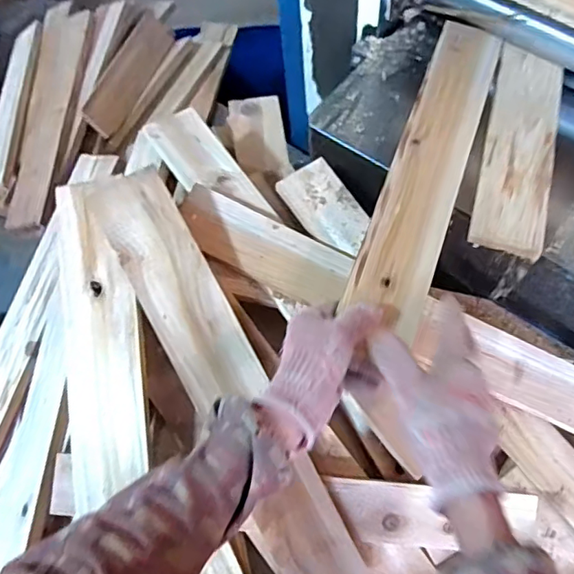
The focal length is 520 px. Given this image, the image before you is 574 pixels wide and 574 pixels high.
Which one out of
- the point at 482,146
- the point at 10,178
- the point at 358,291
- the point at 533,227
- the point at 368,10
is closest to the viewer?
the point at 358,291

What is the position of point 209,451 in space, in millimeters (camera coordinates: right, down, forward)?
(-57, 127, 387)

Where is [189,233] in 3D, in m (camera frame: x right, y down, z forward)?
(-0.095, -0.048, 0.565)

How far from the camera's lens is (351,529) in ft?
1.625

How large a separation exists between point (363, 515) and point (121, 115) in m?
0.788

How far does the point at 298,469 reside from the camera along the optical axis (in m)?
0.487

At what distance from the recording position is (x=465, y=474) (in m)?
0.334

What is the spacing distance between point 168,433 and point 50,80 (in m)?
0.727

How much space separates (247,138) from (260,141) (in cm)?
1.9

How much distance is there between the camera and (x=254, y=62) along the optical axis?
5.666 ft

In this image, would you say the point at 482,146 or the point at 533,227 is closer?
the point at 533,227

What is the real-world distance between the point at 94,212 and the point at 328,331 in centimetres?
29.2

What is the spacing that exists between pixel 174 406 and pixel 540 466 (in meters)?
0.409

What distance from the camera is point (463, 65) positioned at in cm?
67.1

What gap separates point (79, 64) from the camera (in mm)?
1022

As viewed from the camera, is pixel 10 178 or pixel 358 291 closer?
pixel 358 291

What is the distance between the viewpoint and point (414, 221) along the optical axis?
54.0 centimetres

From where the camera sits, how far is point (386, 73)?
0.705 meters

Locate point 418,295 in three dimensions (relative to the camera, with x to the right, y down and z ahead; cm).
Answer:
(13.0, 1.1, 49.6)

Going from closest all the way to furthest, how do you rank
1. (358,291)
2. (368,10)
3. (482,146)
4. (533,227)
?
(358,291)
(533,227)
(482,146)
(368,10)

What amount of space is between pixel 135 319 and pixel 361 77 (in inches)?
16.32

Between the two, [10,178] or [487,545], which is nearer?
[487,545]

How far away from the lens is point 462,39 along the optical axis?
0.695 m
